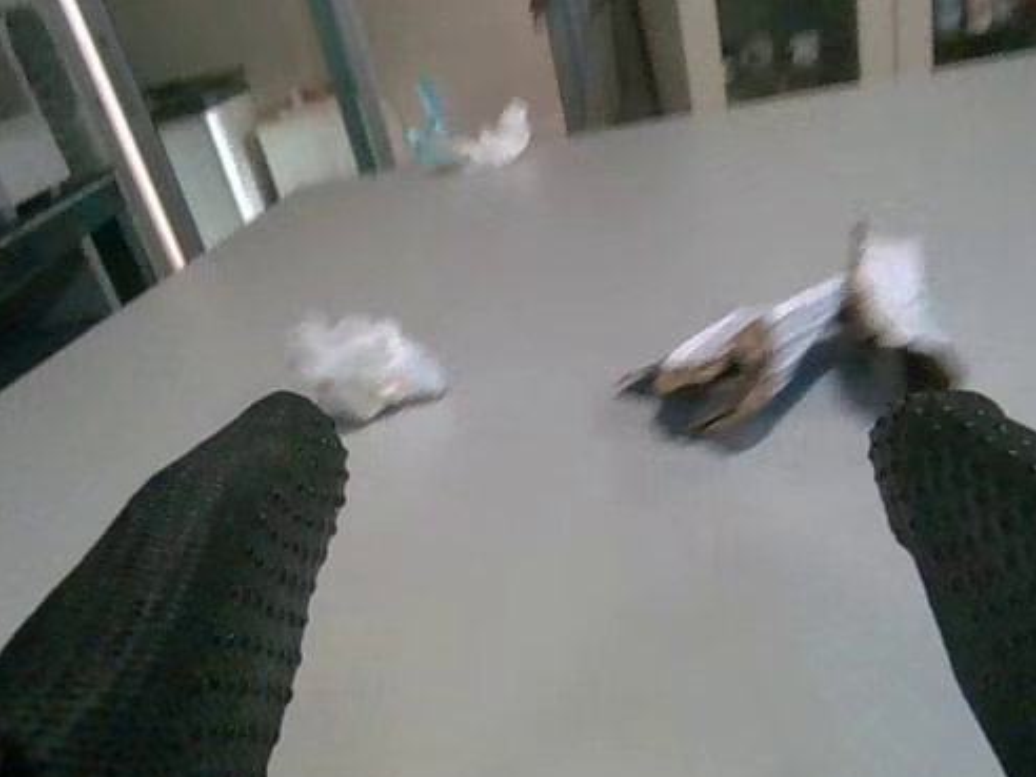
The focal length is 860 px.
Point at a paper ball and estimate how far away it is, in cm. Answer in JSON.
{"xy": [365, 363], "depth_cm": 36.6}
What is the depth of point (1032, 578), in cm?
7.4
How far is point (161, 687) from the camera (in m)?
0.061
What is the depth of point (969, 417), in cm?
8.7
